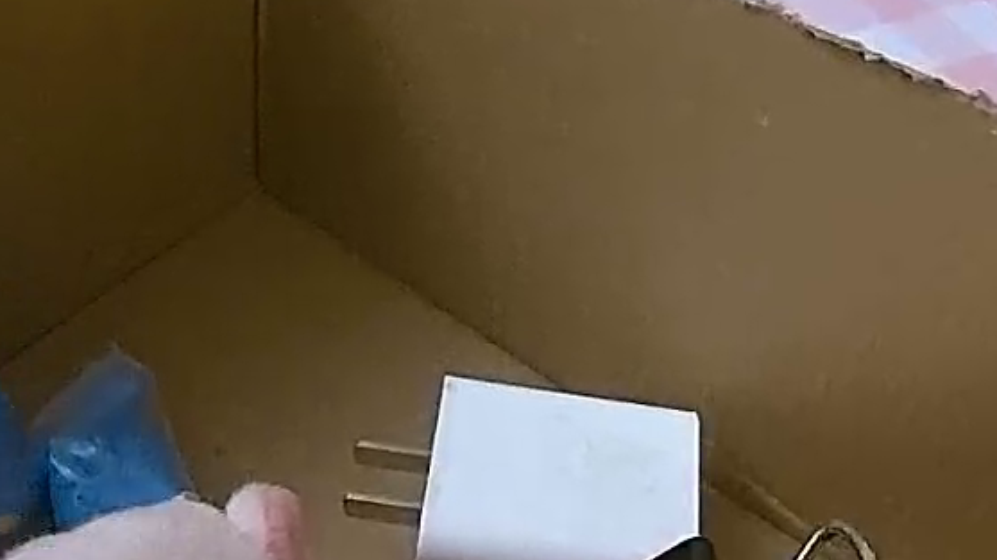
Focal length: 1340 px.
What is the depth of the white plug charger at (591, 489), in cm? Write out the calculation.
Real size ≈ 5.1 cm
Edge pixels: (425, 489), (702, 489)
Size in the image = 702 − 425 = 277 px
Depth = focal length × real size / size in the image = 1340 × 5.1 / 277 = 24.7 cm
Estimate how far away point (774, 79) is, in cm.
21.4
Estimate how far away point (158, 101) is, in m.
0.269
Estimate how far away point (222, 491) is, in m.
0.259
